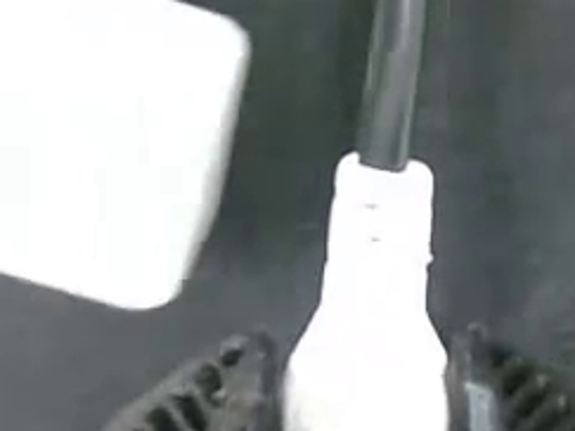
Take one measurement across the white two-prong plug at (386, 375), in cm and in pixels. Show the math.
Actual size ≈ 1.8 cm
Edge pixels: (285, 386), (445, 369)
Size in the image = sqrt((445 - 285)^2 + (386 - 369)^2) = 161 px
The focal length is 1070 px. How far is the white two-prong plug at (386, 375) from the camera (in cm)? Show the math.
Distance from the camera = focal length * actual size / size in the image = 1070 * 1.8 / 161 = 12.0 cm
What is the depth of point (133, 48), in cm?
11.1
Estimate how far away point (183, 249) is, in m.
0.12
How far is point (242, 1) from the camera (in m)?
0.12
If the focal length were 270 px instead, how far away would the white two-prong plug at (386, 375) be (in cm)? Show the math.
Distance from the camera = focal length * actual size / size in the image = 270 * 1.8 / 161 = 3.0 cm
